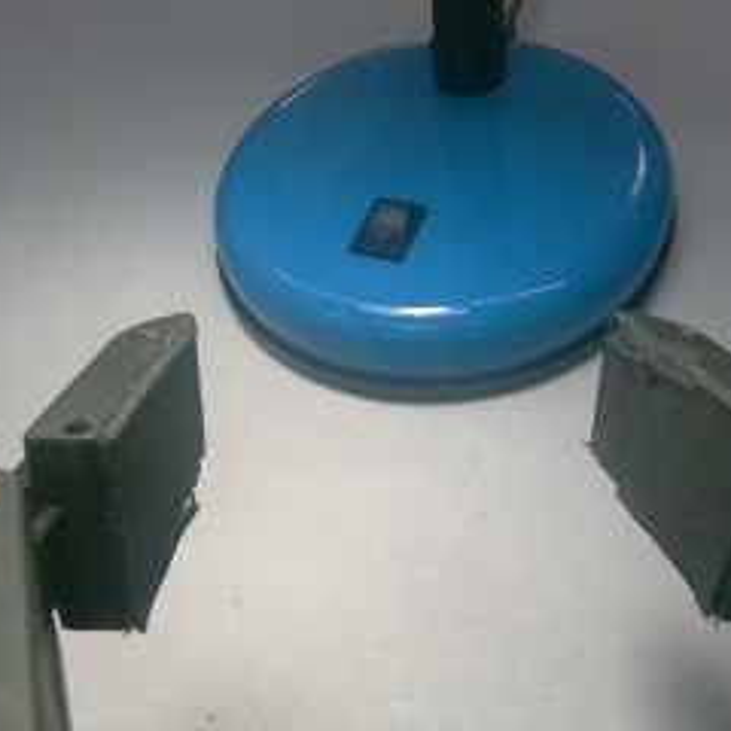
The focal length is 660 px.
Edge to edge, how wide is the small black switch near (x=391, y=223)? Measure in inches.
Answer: ~0.6 inches
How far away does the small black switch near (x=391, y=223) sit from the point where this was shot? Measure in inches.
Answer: ~7.3 inches
